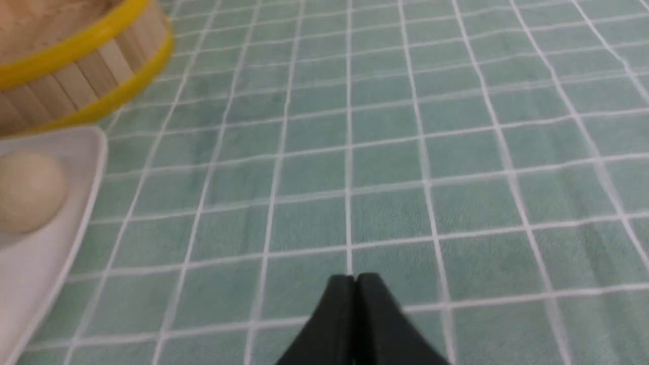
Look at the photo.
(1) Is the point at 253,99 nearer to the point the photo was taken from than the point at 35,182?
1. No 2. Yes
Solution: 1
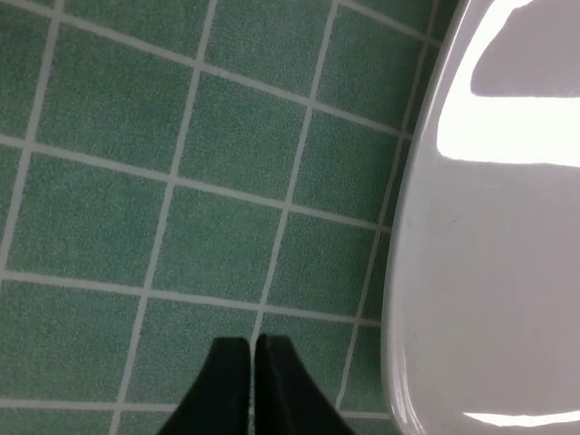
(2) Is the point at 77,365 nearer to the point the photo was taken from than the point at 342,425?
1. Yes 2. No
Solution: 2
